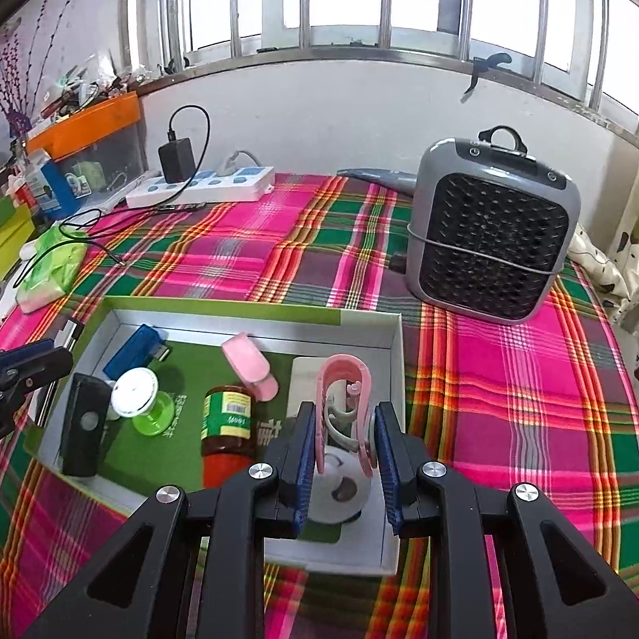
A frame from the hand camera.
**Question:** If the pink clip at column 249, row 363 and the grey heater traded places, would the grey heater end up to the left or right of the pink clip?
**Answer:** Left

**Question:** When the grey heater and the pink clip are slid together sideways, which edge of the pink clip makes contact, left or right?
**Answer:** Right

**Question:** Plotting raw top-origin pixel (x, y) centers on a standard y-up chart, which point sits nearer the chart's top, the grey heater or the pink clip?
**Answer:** The pink clip

